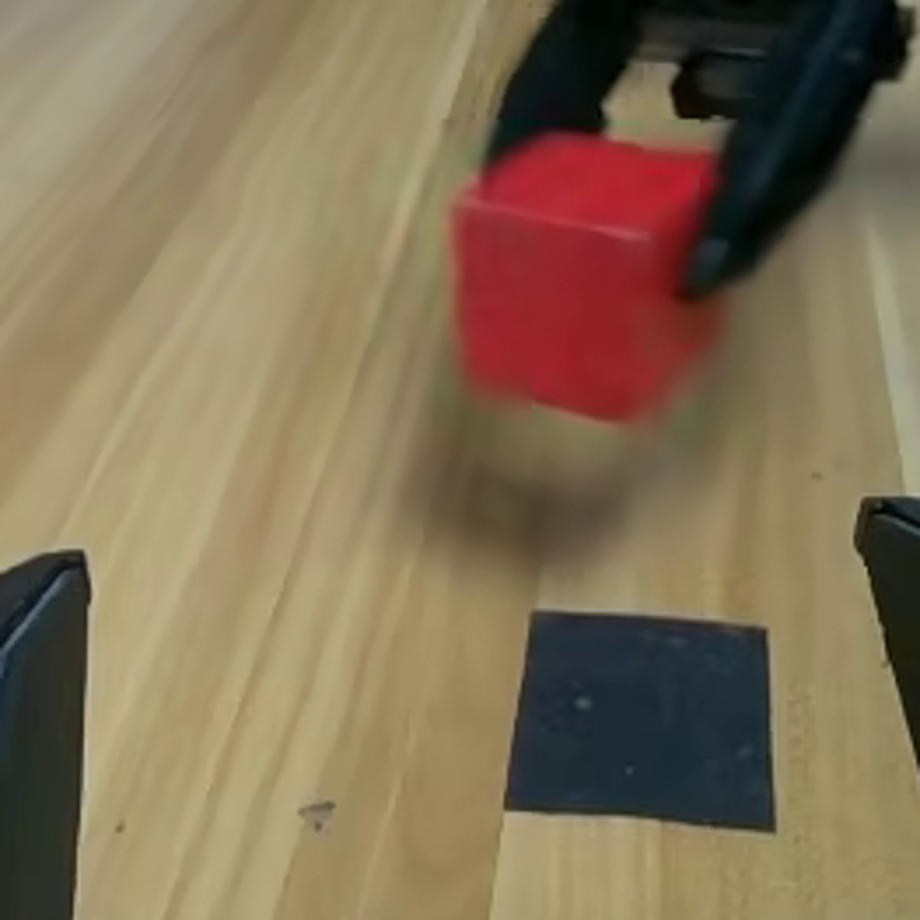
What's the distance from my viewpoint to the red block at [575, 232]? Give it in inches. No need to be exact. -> ~10 inches.
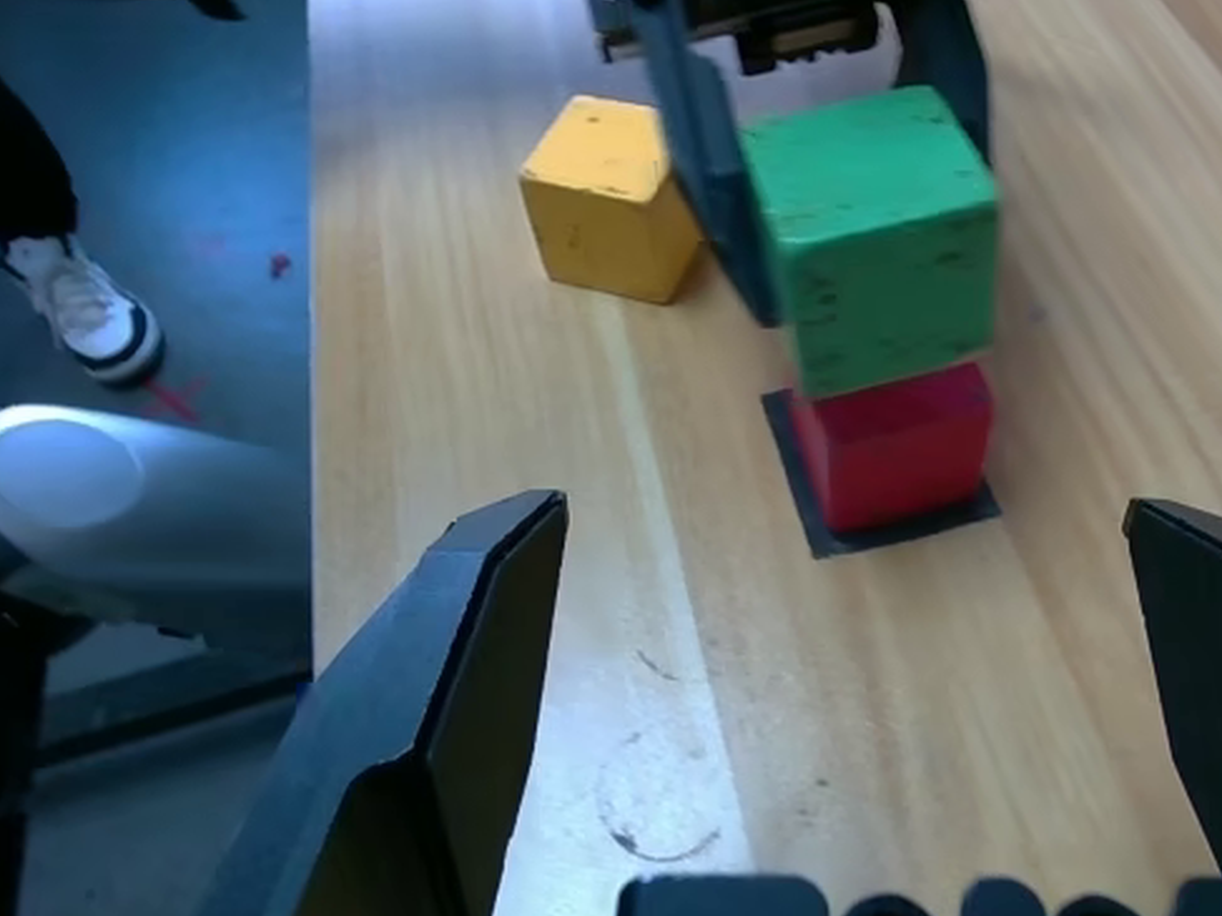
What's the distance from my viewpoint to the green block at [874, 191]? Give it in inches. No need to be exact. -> ~7 inches.
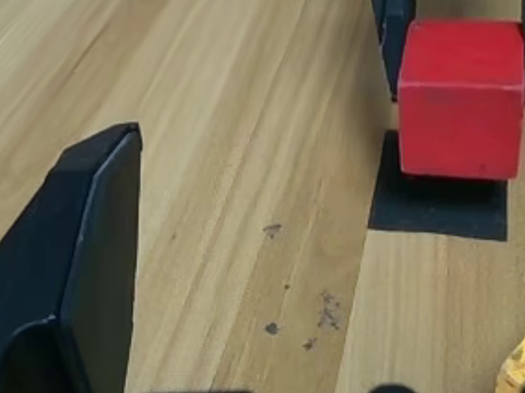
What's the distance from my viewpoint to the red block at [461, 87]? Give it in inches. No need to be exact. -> ~9 inches.
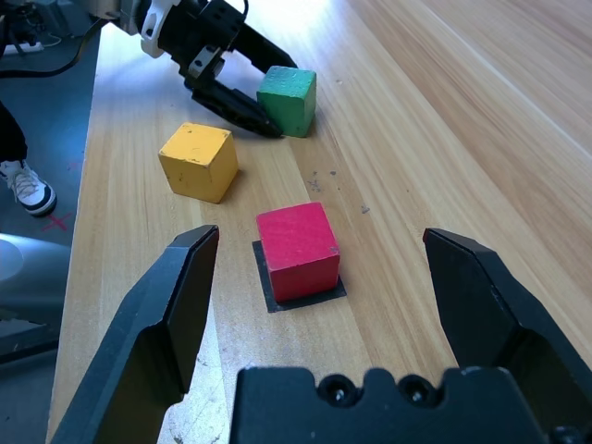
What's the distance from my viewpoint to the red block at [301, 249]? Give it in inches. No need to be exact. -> ~8 inches.
